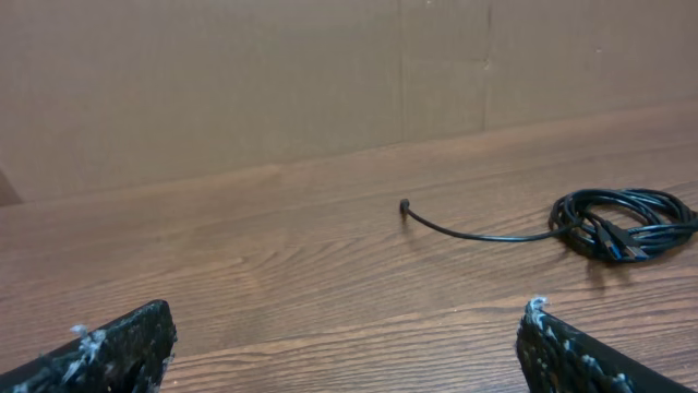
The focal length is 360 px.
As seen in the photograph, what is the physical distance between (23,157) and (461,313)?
2.313ft

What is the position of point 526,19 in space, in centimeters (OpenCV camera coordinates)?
(28.0, -28.3, 55.9)

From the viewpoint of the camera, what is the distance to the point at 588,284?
12.10 inches

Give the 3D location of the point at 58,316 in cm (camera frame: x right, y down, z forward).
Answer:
(-29.4, 12.0, 35.3)

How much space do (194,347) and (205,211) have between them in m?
0.239

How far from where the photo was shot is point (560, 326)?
0.259 feet

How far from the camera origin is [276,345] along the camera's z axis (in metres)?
0.293

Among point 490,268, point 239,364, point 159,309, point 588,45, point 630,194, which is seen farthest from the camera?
point 588,45

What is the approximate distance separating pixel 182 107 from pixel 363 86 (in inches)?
11.52

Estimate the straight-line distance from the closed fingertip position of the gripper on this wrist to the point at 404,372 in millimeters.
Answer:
193

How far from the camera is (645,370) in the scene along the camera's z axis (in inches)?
2.45

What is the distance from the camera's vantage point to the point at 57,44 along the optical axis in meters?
0.504

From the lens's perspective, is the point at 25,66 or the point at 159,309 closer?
the point at 159,309

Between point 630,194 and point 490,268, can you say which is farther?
point 630,194

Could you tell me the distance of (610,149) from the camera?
20.38 inches

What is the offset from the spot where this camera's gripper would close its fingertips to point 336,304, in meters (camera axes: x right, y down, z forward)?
(-0.012, 0.064, 0.228)

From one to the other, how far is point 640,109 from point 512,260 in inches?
20.12

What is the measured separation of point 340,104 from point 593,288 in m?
0.433

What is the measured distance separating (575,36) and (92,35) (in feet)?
2.454

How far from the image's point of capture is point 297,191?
0.520 meters

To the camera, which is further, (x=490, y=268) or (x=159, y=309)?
(x=490, y=268)

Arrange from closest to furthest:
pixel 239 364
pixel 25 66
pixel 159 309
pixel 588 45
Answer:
pixel 159 309 < pixel 239 364 < pixel 25 66 < pixel 588 45

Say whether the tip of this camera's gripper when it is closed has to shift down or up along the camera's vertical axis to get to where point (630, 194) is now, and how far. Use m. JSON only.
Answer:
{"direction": "up", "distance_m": 0.036}

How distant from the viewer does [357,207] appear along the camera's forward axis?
1.514 feet

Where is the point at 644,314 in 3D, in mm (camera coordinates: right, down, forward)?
(230, 92, 275)

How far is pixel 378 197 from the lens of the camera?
48.0cm

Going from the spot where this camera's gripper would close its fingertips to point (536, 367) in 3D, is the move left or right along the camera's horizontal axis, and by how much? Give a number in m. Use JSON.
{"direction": "right", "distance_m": 0.047}
